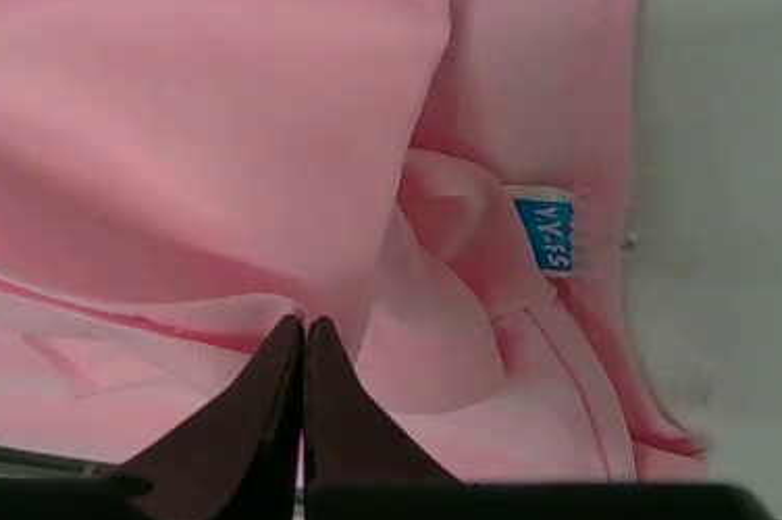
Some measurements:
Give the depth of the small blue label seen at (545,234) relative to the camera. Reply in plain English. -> The small blue label seen at (545,234) sits 19 cm from the camera.
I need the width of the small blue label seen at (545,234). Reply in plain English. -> In reality, the small blue label seen at (545,234) is 1 cm wide.
